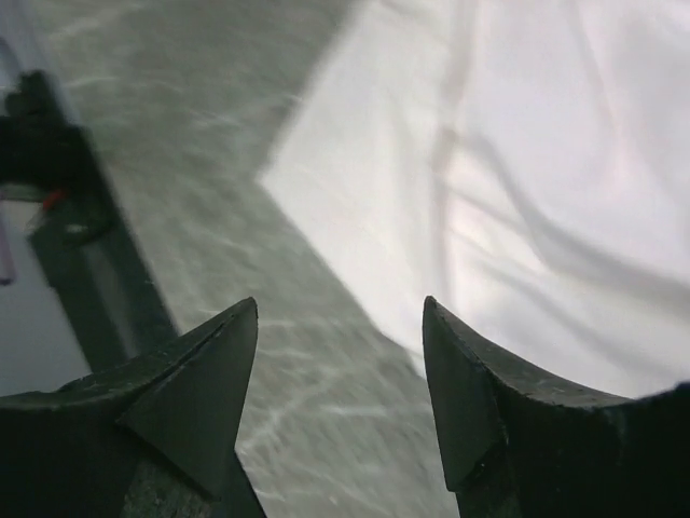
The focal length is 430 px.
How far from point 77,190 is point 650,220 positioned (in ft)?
1.779

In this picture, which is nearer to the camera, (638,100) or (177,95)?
(638,100)

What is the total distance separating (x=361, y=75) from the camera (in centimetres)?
36.9

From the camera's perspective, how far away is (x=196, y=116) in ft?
1.375

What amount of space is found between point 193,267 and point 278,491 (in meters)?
0.231

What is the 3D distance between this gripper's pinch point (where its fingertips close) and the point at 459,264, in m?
0.219

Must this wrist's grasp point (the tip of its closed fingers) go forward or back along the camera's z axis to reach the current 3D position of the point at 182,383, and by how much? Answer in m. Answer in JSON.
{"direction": "back", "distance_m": 0.062}

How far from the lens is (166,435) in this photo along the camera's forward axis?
3.16 inches

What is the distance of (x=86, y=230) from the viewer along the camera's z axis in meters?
0.454

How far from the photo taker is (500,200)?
1.106 feet

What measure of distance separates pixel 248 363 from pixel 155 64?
0.411m

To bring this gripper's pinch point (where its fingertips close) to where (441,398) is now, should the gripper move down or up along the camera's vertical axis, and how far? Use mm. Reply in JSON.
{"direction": "down", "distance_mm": 21}

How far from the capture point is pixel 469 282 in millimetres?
345

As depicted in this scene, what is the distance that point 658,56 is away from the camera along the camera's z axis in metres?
0.305

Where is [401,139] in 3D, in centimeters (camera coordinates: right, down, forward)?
(4.1, -9.9, 36.0)

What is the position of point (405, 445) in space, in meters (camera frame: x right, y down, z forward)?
(0.045, 0.161, 0.362)

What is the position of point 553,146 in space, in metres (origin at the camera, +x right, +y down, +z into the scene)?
(0.154, -0.085, 0.326)

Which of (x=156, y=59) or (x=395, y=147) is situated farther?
(x=156, y=59)

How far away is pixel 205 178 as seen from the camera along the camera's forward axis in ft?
1.368

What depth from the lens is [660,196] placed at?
30.5 cm

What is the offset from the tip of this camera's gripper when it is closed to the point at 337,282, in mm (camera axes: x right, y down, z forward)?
(-9, 4, 229)

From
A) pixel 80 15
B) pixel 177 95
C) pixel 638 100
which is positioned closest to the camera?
pixel 638 100

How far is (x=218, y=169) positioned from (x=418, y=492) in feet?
1.135

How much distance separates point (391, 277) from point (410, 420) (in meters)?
0.122

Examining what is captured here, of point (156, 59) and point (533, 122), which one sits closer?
point (533, 122)

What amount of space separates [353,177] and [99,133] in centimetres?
29.4

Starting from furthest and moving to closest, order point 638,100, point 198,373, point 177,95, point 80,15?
point 80,15, point 177,95, point 638,100, point 198,373
